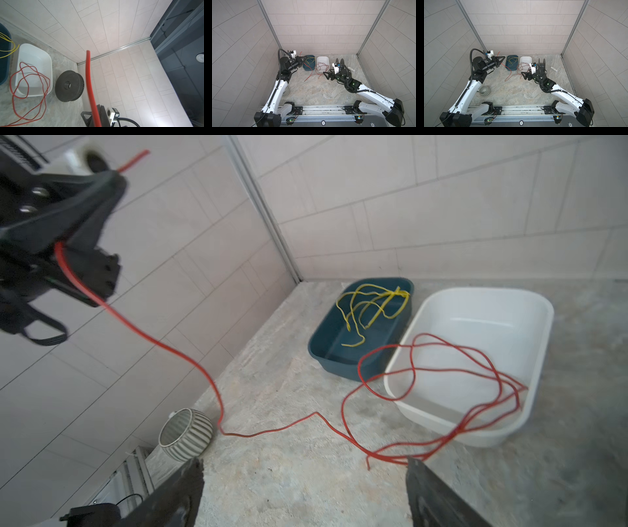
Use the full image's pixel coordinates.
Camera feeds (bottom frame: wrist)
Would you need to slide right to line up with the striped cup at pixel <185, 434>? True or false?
False
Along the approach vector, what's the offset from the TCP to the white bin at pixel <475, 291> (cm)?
About 31.0cm
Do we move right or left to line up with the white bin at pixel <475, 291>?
Right
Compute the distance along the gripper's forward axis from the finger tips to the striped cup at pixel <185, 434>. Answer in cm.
About 26.9cm
